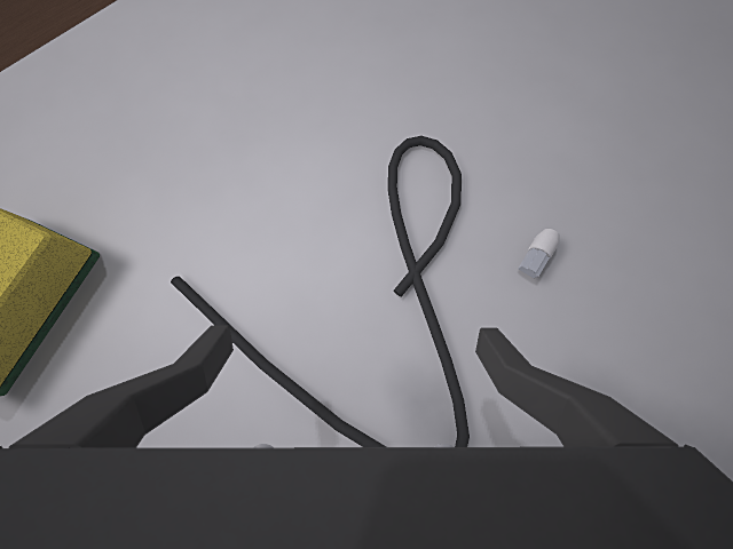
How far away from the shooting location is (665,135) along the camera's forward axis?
231 mm

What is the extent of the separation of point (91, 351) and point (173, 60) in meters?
0.24

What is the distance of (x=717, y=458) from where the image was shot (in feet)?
0.58

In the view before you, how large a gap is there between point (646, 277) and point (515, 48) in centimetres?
20.2

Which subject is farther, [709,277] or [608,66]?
[608,66]

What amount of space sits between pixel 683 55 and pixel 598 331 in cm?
24.0

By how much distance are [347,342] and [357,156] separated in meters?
0.14

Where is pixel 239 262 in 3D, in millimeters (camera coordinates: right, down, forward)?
(-87, -8, 215)

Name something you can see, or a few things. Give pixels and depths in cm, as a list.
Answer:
- plug [540,253]: 19.8 cm

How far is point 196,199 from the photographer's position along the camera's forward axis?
0.23 meters

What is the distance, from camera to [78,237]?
223mm

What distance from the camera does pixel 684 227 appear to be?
0.21 metres

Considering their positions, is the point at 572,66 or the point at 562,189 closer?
the point at 562,189

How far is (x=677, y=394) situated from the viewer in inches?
7.37

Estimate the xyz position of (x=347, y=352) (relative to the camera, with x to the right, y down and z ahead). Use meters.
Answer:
(-0.012, 0.050, 0.198)

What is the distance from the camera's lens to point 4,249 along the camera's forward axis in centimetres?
18.1

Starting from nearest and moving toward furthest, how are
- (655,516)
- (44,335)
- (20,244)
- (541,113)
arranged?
(655,516) → (20,244) → (44,335) → (541,113)

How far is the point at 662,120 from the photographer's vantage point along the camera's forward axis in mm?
234
